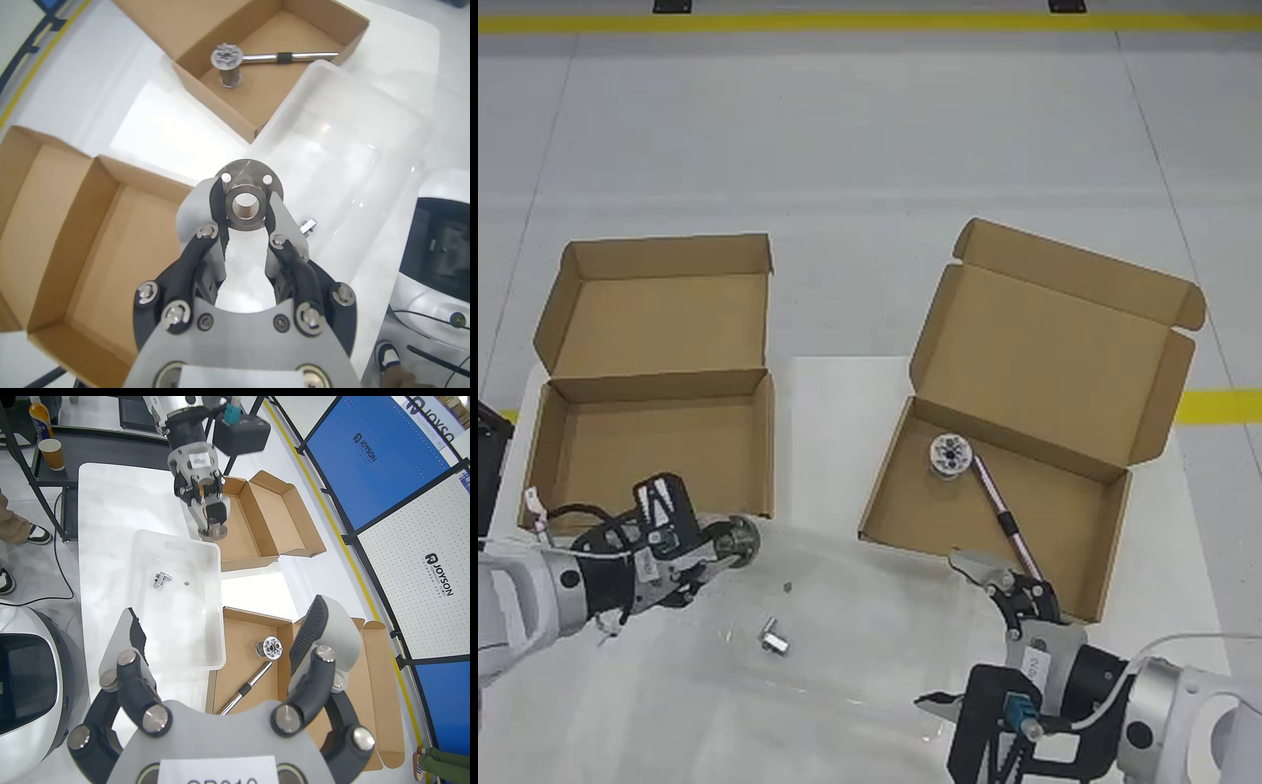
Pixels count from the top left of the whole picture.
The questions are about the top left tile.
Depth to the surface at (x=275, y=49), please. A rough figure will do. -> 39cm
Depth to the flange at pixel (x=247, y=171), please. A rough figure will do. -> 14cm
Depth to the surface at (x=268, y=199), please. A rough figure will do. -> 12cm
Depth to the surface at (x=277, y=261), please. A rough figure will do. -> 9cm
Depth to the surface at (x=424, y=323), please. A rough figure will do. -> 46cm
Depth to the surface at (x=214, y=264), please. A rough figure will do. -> 10cm
